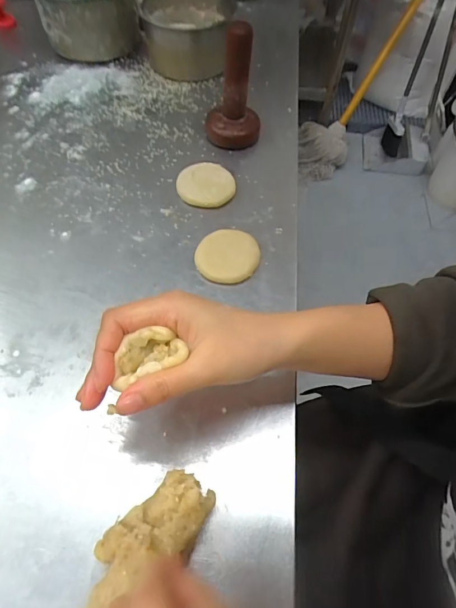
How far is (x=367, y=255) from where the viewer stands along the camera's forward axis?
61.01 inches

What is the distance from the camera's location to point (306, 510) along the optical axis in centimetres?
40.8

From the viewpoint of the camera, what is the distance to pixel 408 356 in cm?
30.5

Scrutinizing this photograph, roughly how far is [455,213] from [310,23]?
120.6cm

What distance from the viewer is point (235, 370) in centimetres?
25.6

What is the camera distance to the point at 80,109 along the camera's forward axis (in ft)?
1.797

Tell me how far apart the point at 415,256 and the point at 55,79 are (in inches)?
54.57

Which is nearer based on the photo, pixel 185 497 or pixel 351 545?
pixel 185 497

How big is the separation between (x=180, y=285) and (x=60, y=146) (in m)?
0.253

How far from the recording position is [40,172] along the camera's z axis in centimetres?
48.1

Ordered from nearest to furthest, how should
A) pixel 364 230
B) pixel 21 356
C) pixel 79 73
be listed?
1. pixel 21 356
2. pixel 79 73
3. pixel 364 230

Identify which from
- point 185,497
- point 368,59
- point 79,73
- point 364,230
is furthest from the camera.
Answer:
point 368,59

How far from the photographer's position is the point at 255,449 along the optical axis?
326 millimetres

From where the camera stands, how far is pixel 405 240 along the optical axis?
5.153ft

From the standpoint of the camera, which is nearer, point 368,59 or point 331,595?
point 331,595

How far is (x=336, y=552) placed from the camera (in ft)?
1.210

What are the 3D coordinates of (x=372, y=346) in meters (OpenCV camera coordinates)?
(0.105, 0.031, 0.301)

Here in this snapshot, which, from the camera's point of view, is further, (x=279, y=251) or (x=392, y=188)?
(x=392, y=188)

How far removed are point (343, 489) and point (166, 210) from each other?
0.335m

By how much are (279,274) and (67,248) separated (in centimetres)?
21.7

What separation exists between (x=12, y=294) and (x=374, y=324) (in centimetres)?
32.6

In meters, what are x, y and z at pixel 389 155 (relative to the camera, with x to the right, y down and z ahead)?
(0.696, -0.641, 1.791)

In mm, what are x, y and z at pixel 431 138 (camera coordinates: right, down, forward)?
(837, -683, 1714)
